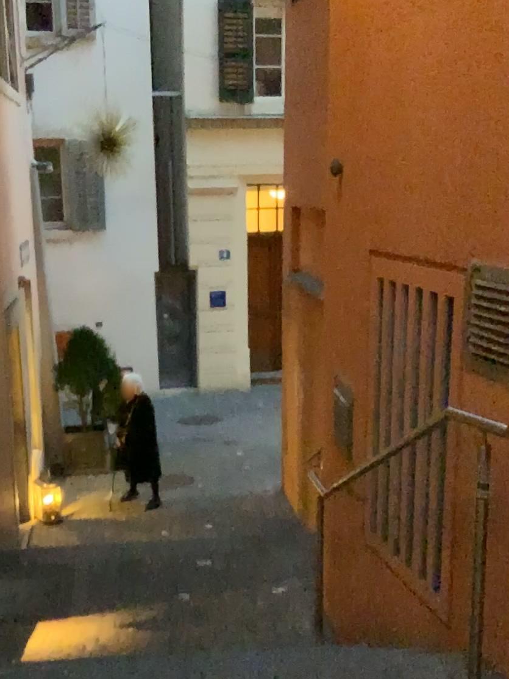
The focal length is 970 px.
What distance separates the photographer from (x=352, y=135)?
461cm

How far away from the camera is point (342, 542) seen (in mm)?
4519

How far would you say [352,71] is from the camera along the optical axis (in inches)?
179

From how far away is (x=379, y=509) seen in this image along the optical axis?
168 inches

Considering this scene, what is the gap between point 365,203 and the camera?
4375mm

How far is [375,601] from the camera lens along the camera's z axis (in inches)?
171

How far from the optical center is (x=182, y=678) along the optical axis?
10.3ft

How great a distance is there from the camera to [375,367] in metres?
4.27

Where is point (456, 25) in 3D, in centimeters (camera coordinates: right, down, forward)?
(67, -104, 335)

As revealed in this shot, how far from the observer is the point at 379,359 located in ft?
13.8
